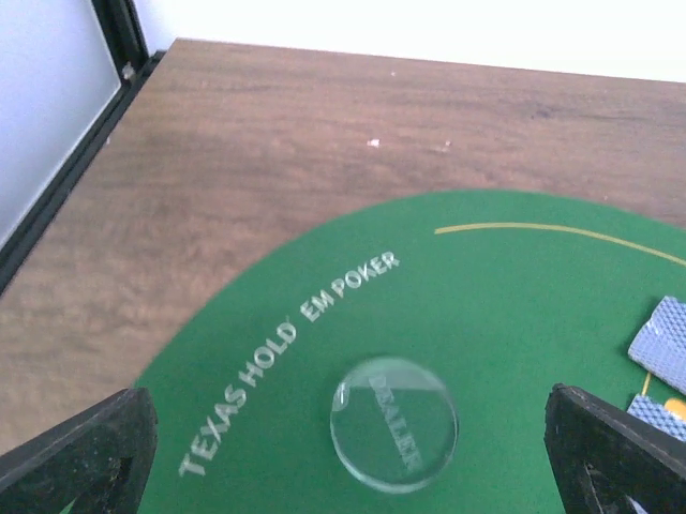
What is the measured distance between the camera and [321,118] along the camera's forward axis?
37.1 cm

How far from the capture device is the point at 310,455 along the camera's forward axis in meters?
0.189

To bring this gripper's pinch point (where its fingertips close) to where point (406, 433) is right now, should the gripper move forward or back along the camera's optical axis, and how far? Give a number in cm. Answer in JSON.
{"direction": "forward", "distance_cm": 9.6}

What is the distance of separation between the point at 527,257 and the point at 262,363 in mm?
183

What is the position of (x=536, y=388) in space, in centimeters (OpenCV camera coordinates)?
(9.9, 6.7, 21.8)

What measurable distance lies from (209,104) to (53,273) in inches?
7.97

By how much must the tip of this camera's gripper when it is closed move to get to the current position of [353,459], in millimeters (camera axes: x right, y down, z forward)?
(2, 52, 87)

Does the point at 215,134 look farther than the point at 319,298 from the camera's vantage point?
Yes

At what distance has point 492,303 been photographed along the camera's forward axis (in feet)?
0.822

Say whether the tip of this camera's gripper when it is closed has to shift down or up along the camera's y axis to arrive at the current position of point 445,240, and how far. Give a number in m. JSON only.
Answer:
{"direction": "up", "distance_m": 0.048}

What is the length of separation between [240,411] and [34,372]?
107mm

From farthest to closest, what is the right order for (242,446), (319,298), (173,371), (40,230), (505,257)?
(40,230), (505,257), (319,298), (173,371), (242,446)

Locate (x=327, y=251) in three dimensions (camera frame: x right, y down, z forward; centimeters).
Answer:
(-1.3, -0.6, 26.8)

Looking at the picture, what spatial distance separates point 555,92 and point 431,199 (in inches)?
9.40

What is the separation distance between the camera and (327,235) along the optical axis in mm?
278

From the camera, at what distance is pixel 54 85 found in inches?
14.16

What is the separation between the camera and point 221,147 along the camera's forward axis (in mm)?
334

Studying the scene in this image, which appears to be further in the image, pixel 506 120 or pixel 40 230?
pixel 506 120

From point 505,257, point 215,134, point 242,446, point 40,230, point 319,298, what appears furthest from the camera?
point 215,134

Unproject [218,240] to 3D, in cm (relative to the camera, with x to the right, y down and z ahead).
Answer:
(-8.4, -1.3, 27.1)

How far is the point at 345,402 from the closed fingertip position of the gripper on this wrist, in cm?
10.7

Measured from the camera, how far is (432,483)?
185mm

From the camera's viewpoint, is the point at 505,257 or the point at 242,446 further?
the point at 505,257

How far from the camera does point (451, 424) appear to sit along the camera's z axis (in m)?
0.199

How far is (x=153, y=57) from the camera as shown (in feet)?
1.503

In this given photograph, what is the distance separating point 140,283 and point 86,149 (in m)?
0.198

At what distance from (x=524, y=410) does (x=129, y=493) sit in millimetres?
185
